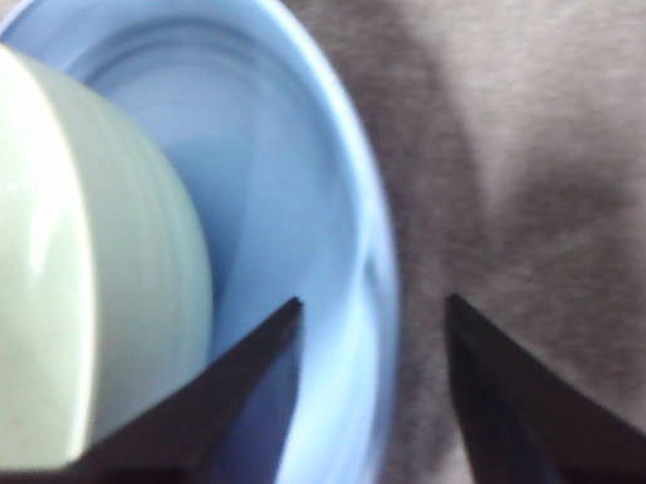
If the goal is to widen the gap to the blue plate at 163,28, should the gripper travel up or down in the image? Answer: Down.
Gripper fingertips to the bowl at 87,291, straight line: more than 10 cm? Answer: Nope.
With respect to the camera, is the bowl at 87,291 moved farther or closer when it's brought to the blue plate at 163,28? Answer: Farther.
